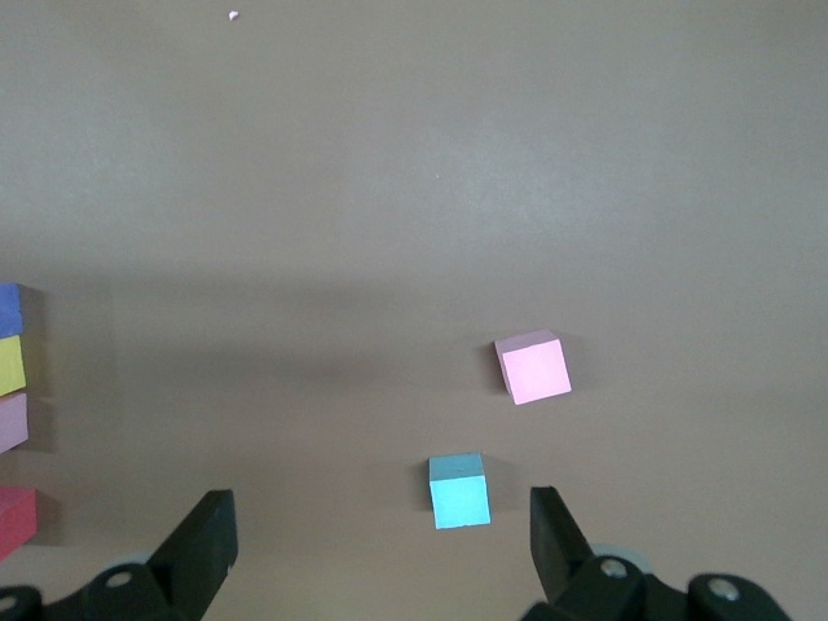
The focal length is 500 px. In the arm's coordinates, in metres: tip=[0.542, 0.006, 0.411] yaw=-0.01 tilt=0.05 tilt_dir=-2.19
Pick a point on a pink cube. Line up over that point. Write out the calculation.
Pink cube: pixel (533, 362)
Spot straight below the gripper: (413, 309)
Error right in the image: about 0.128 m
Error up in the image: about -0.051 m
Image right, in the arm's axes = (cos(yaw), sin(yaw)) = (cos(-0.01), sin(-0.01)) = (1.000, -0.010)
Image up, in the arm's axes = (-sin(yaw), cos(yaw)) = (0.010, 1.000)
Move = error right * image right + error up * image up = 0.128 * (1.000, -0.010) + (-0.051) * (0.010, 1.000) = (0.127, -0.052) m
Goal = tip + move = (0.542, 0.006) + (0.127, -0.052) = (0.669, -0.046) m
Length of the move = sqrt(0.127^2 + (-0.052)^2) = 0.137 m
Lined up before the move (within 0.02 m)? 0.137 >= 0.02, so no
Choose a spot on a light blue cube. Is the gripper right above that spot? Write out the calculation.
Light blue cube: pixel (456, 475)
Spot straight below the gripper: (413, 309)
Error right in the image: about 0.047 m
Error up in the image: about -0.185 m
Image right, in the arm's axes = (cos(yaw), sin(yaw)) = (cos(-0.01), sin(-0.01)) = (1.000, -0.010)
Image up, in the arm's axes = (-sin(yaw), cos(yaw)) = (0.010, 1.000)
Move = error right * image right + error up * image up = 0.047 * (1.000, -0.010) + (-0.185) * (0.010, 1.000) = (0.045, -0.185) m
Goal = tip + move = (0.542, 0.006) + (0.045, -0.185) = (0.587, -0.179) m
Length of the move = sqrt(0.045^2 + (-0.185)^2) = 0.190 m
Lined up (within 0.02 m)? 0.190 >= 0.02, so no
